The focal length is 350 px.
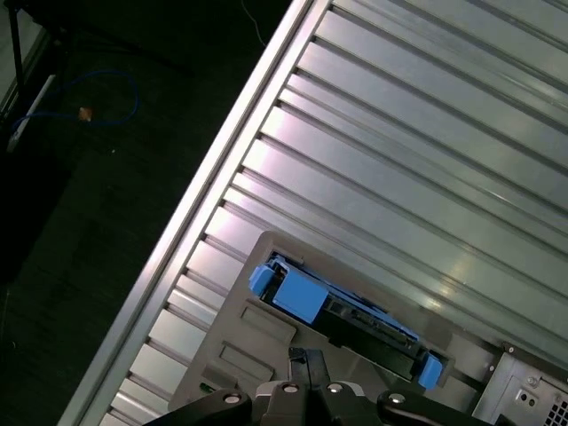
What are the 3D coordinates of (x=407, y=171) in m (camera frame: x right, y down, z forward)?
(0.128, -0.047, 0.363)

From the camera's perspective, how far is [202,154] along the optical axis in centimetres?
118.0

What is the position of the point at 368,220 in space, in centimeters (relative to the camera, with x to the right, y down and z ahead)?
(8.7, 0.3, 36.0)

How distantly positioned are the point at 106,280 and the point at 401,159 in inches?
43.35

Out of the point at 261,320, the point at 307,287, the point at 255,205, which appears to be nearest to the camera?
the point at 307,287

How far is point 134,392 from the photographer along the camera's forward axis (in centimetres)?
35.2

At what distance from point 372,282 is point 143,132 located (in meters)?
1.062

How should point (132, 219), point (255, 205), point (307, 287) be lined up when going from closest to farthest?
point (307, 287)
point (255, 205)
point (132, 219)

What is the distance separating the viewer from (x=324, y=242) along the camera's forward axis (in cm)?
36.0

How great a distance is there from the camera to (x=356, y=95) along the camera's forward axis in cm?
36.6

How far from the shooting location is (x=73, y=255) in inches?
45.69

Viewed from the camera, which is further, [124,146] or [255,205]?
[124,146]

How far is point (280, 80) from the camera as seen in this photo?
1.201 feet

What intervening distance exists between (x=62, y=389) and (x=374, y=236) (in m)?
1.271

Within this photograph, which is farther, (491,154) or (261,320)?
(491,154)

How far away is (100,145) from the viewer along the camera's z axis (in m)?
1.180

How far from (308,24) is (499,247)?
0.306m

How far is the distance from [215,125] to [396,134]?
920 millimetres

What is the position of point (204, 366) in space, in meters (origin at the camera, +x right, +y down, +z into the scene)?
(-0.078, 0.146, 0.341)

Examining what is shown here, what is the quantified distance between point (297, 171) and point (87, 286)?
1074 millimetres

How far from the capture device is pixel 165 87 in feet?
3.914

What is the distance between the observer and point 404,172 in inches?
14.31
